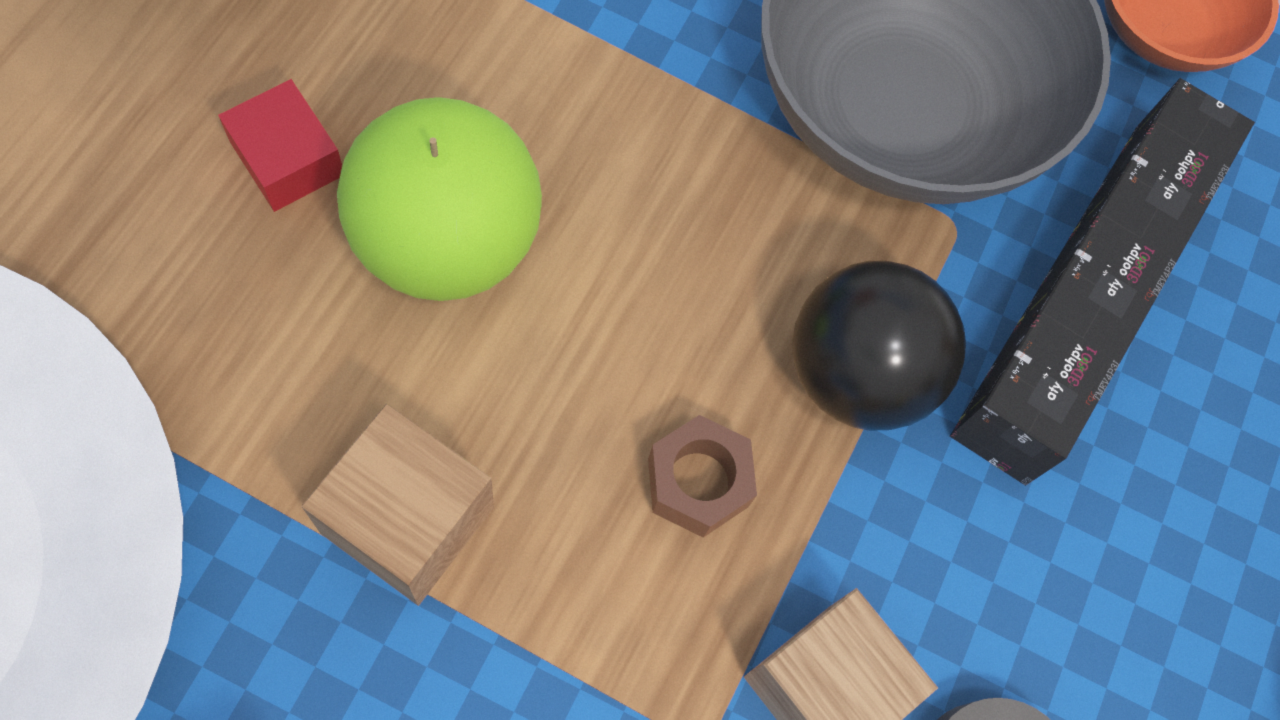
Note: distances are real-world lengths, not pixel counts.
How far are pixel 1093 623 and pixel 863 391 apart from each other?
0.138 m

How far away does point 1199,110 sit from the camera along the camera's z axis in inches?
21.23

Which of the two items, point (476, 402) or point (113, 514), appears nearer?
point (113, 514)

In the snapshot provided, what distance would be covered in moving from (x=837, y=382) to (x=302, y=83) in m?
0.267

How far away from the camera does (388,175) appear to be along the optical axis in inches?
18.28

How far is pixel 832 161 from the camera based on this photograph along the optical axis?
513 mm

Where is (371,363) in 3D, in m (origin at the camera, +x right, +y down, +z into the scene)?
(-0.108, 0.001, 0.512)

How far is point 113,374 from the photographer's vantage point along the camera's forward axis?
0.482 metres

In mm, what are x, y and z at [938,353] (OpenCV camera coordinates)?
(110, -2, 469)

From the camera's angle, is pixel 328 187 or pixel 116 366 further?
pixel 328 187

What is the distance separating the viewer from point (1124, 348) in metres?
0.498

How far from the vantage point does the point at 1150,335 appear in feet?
1.802

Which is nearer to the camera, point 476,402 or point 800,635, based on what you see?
point 800,635

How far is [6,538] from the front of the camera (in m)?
0.475

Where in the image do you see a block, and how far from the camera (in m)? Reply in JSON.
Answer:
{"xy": [842, 669], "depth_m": 0.445}

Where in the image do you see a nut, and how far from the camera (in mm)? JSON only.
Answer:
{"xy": [715, 447], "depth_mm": 499}

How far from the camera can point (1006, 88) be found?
57.2 centimetres

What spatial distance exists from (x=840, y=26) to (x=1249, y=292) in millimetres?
216

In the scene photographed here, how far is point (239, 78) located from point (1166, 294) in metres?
0.415
